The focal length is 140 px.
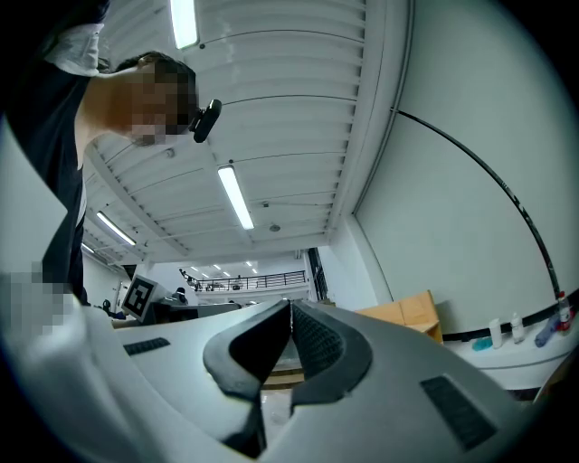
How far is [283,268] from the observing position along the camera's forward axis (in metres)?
4.607

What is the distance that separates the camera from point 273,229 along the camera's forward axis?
92.09 inches

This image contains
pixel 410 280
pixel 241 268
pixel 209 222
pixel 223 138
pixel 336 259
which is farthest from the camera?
pixel 241 268

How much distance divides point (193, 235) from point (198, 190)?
1356 millimetres

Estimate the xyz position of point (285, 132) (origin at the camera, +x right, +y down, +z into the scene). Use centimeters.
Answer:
(-6.8, -119.7, 140.9)

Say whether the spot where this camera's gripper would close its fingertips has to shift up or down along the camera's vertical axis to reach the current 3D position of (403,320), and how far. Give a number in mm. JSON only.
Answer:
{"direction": "down", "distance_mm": 841}

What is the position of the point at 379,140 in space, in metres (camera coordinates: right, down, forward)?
(1.060, -1.102, 1.273)

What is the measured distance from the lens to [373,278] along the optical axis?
1.695 m

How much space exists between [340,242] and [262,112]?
2.482 metres

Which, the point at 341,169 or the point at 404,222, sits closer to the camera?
the point at 404,222

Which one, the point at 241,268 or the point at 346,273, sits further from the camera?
the point at 241,268

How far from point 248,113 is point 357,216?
222.1 centimetres

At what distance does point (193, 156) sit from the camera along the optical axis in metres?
1.413

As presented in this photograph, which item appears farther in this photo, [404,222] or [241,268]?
[241,268]

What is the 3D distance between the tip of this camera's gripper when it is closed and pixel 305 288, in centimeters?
489.0

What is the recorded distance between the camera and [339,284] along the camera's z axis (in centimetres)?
282.8

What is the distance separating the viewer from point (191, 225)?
95.83 inches

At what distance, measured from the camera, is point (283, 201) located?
7.656 feet

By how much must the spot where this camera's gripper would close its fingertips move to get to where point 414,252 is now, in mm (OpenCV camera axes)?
(1308, 162, 1021)

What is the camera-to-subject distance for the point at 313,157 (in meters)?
1.735

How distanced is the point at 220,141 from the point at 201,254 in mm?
2825

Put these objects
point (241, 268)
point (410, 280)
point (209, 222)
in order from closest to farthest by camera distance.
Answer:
point (410, 280)
point (209, 222)
point (241, 268)

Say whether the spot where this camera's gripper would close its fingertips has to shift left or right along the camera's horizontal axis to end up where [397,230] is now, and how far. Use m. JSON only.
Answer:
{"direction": "right", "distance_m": 1.268}

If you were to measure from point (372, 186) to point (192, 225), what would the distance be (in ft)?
10.889

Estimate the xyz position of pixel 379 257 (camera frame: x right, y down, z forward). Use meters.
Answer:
(1.289, 0.365, 1.761)

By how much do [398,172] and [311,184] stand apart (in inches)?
49.33

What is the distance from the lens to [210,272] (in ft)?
13.537
